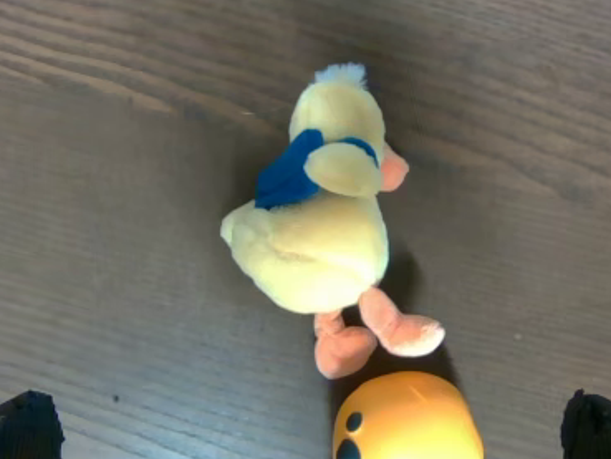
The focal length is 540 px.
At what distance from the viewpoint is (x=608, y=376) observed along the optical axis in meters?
0.29

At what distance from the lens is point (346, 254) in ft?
0.76

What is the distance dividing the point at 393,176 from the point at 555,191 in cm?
10.1

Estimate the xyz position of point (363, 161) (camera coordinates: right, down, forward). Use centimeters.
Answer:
(2.5, -2.9, 23.1)

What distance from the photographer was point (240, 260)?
23.7 centimetres

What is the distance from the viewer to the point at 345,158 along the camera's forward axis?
0.23 m

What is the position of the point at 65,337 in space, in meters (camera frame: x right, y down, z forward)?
(-0.124, 0.056, 0.276)

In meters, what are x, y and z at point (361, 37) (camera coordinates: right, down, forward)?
(0.033, -0.113, 0.317)

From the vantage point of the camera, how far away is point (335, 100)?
0.834 ft

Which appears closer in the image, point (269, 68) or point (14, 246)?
point (14, 246)

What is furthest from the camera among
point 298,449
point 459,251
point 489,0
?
point 489,0

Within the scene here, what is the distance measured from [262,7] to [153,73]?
0.07 m

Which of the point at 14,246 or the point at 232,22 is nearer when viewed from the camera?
the point at 14,246

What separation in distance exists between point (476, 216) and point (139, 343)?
0.640 ft

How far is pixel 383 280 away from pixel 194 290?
0.10 meters

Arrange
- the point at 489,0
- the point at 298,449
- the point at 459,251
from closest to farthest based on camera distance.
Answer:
the point at 298,449 < the point at 459,251 < the point at 489,0

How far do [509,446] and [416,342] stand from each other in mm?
98

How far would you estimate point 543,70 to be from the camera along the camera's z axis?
1.053 feet

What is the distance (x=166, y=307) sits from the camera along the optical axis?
0.28 meters

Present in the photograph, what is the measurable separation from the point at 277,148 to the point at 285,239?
0.290 ft

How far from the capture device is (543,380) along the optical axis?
0.29 metres

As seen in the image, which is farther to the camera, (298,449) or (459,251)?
(459,251)

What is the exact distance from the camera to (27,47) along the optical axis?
0.996 feet
